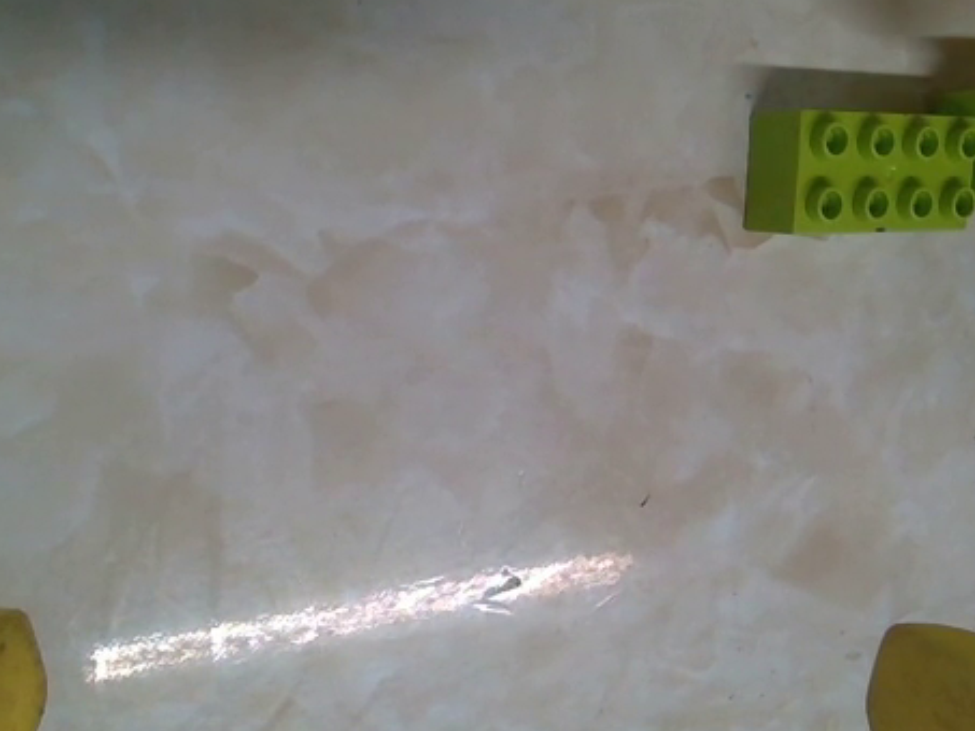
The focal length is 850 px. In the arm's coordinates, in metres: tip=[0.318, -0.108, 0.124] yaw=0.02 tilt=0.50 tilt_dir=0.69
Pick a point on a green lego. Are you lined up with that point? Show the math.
Green lego: at (825, 170)
Where the gripper would land: (264, 432)
Gap right in the image: about 0.141 m
Gap up in the image: about 0.062 m
Image right, in the arm's axes = (cos(yaw), sin(yaw)) = (cos(0.02), sin(0.02)) = (1.000, 0.020)
Image up, in the arm's axes = (-sin(yaw), cos(yaw)) = (-0.020, 1.000)
Move = gap right * image right + gap up * image up = 0.141 * (1.000, 0.020) + 0.062 * (-0.020, 1.000) = (0.140, 0.065) m
New position = tip + move = (0.318, -0.108) + (0.140, 0.065) = (0.458, -0.043) m
Distance to move = sqrt(0.140^2 + 0.065^2) = 0.154 m
Lined up (within 0.02 m)? 0.154 >= 0.02, so no
